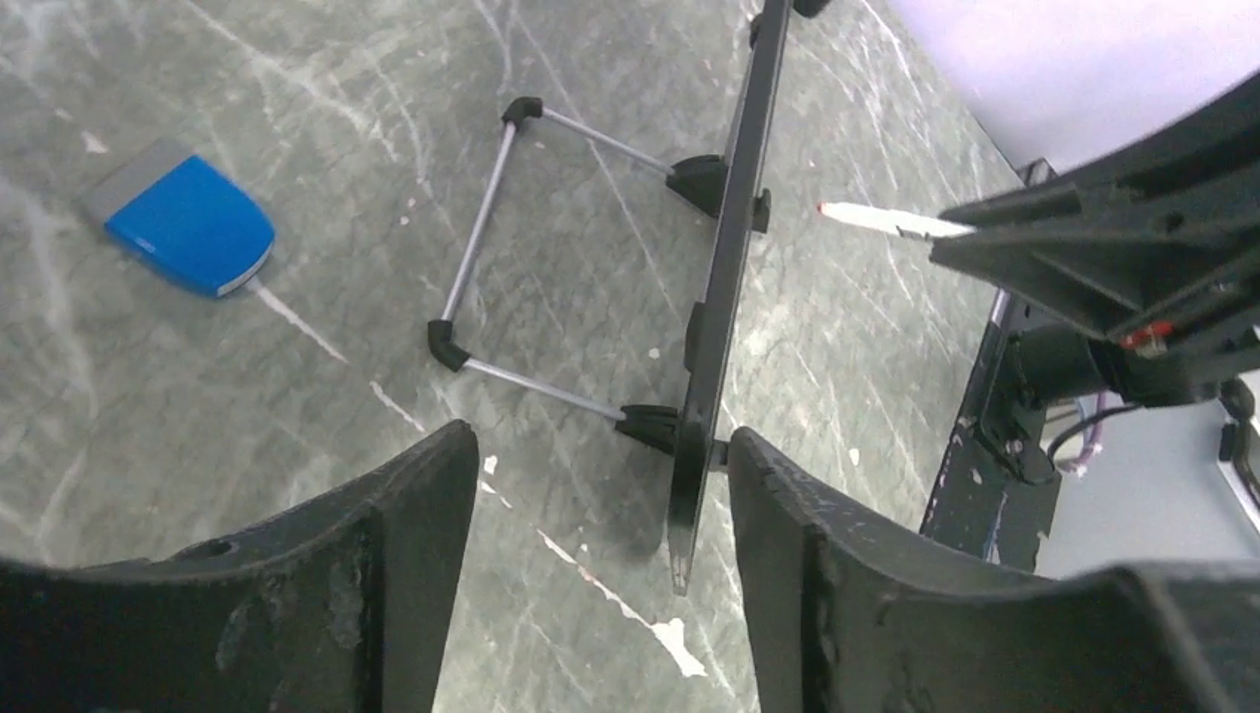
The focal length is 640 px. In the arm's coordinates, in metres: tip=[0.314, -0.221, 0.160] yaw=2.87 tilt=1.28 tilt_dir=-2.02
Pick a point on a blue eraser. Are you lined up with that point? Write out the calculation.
Blue eraser: pixel (168, 207)
Where the gripper would land if lowered straight down: (438, 505)
Gap right in the picture ≈ -0.117 m
Gap up in the picture ≈ 0.098 m
Picture right, in the arm's axes = (cos(yaw), sin(yaw)) = (cos(2.87), sin(2.87)) = (-0.963, 0.268)
Picture up, in the arm's axes = (-sin(yaw), cos(yaw)) = (-0.268, -0.963)
Move = gap right × picture right + gap up × picture up = -0.117 × (-0.963, 0.268) + 0.098 × (-0.268, -0.963) = (0.086, -0.126) m
Target = tip + move = (0.314, -0.221) + (0.086, -0.126) = (0.400, -0.347) m
Distance to move = √(0.086² + (-0.126)²) = 0.153 m
Lined up (within 0.02 m)? 0.153 ≥ 0.02, so no
